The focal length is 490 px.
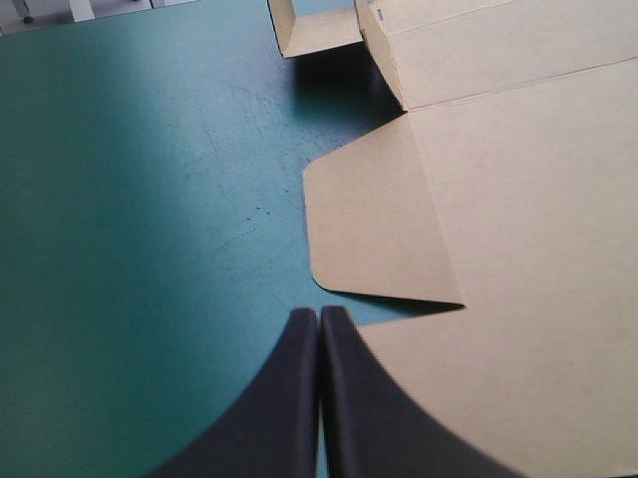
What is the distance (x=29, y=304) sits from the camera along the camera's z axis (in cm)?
33.9

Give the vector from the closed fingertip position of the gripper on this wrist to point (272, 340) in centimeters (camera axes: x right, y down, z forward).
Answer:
(-2.8, 4.9, 19.5)

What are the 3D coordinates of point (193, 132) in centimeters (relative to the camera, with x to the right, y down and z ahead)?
(-11.6, -7.9, 47.5)

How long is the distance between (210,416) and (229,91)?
34.9 cm

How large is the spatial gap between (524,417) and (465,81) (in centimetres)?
32.6

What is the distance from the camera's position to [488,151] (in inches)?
16.65

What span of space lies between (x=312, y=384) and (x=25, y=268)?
0.347m

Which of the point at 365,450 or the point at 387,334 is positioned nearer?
the point at 365,450

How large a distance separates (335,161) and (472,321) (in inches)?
7.14

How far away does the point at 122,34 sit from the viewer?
63.6 cm

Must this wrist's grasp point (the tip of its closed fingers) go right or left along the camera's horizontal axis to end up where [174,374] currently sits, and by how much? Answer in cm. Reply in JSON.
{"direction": "left", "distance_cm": 8.6}

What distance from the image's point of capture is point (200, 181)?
0.423 metres

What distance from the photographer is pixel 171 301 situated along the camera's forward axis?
33.7cm

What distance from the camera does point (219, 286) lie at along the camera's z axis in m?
0.344

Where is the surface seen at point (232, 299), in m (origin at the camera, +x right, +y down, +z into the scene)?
(-0.056, 0.058, 0.336)

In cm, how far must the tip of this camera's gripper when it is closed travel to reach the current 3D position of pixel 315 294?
21.8

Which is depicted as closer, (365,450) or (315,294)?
(365,450)

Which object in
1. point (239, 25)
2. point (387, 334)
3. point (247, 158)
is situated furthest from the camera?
point (239, 25)

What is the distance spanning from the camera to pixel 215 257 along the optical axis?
0.363 meters

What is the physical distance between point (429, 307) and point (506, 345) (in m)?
0.052

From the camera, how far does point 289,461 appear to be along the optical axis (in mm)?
61

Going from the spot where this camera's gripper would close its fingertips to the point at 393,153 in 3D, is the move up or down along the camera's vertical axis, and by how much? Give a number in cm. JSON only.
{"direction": "up", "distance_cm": 8.5}

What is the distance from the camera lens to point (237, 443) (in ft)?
0.216

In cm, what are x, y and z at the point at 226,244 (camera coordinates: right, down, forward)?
(-6.6, 2.3, 37.1)

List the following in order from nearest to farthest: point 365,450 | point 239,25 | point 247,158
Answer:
point 365,450 < point 247,158 < point 239,25

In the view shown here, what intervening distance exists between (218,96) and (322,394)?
1.521 feet

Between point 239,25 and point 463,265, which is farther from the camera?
point 239,25
